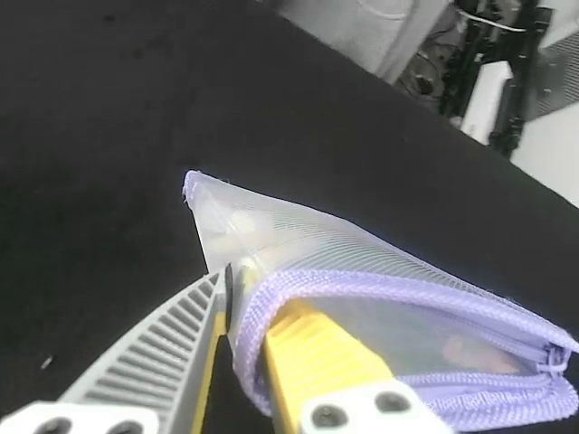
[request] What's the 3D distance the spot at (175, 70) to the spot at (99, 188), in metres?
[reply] 0.115 m.
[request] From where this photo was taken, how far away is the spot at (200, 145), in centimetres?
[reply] 33.4 cm.
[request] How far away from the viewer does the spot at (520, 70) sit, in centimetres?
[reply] 143.6 cm.
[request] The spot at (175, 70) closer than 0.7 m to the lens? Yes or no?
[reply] Yes.
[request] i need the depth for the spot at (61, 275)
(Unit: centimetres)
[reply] 28.8 cm.
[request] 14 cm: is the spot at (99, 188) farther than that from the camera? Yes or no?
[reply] Yes.
